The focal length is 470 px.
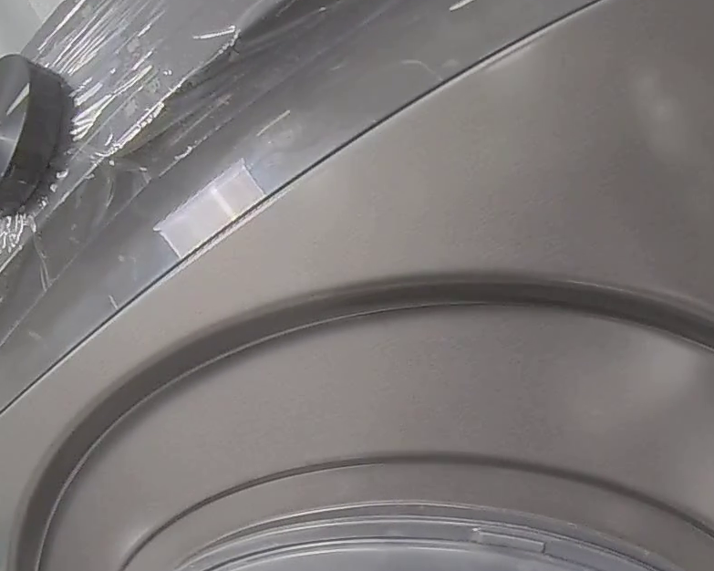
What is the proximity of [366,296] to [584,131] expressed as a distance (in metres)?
0.069

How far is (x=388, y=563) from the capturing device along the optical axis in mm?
131

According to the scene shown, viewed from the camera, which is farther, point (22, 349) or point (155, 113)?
point (22, 349)

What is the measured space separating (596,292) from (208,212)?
0.344ft

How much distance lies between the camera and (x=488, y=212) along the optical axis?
4.82 inches

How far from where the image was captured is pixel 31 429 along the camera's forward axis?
15.5 cm

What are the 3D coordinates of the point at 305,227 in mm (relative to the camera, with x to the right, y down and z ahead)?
(-13, -16, 130)

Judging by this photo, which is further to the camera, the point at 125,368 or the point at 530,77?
the point at 125,368

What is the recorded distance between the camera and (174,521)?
156 millimetres

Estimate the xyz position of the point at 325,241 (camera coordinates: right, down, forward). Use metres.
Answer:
(-0.008, -0.012, 0.130)

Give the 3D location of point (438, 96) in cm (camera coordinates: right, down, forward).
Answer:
(2.1, -4.7, 12.2)

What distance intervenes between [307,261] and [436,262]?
0.034 metres

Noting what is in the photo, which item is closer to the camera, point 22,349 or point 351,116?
point 351,116

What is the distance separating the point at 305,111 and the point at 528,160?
0.186ft

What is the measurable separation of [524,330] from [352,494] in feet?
0.234

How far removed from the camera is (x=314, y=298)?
13.2cm

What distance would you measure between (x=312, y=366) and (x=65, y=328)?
0.090 m

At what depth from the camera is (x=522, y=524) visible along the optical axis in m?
0.128

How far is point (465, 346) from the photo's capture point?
131mm

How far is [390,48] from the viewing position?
0.124m

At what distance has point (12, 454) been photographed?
15.9 centimetres
